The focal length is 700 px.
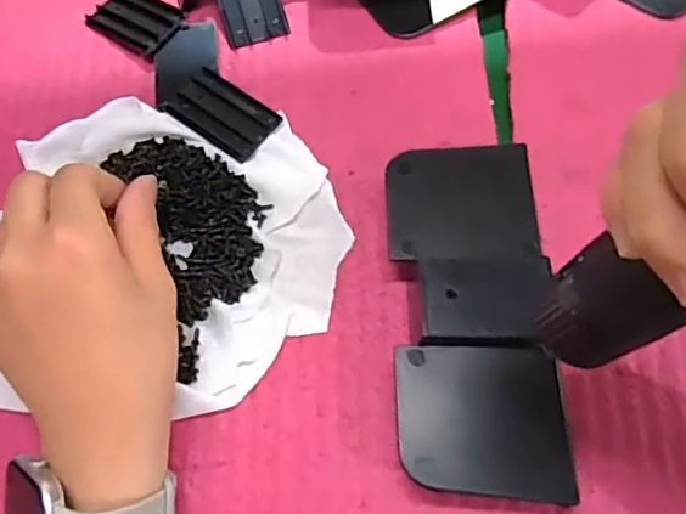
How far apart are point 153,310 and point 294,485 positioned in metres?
0.10

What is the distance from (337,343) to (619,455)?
13.0cm

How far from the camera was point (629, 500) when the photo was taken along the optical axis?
304mm

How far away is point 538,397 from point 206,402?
144mm

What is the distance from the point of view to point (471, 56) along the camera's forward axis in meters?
0.39

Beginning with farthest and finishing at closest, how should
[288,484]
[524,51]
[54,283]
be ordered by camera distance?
[524,51], [288,484], [54,283]

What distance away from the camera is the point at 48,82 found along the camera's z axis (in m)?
0.39

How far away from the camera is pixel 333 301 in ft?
1.10

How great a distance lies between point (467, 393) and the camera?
11.84 inches

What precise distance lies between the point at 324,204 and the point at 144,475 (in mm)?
156

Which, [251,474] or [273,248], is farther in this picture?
[273,248]

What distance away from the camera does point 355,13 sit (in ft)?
1.33

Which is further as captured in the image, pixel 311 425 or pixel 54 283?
pixel 311 425

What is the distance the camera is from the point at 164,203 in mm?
345

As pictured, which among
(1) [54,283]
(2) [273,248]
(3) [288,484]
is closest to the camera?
(1) [54,283]

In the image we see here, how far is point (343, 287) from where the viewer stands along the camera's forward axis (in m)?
0.34

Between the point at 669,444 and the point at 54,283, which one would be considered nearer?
the point at 54,283

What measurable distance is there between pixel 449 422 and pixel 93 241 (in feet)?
0.53

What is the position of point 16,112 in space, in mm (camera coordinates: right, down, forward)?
(-184, -81, 380)

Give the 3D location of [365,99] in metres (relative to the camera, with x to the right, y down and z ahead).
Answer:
(0.011, -0.087, 0.382)

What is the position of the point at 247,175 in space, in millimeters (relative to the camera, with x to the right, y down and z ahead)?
(-50, -42, 356)

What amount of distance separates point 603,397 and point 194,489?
18.5 cm

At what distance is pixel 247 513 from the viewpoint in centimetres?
30.2
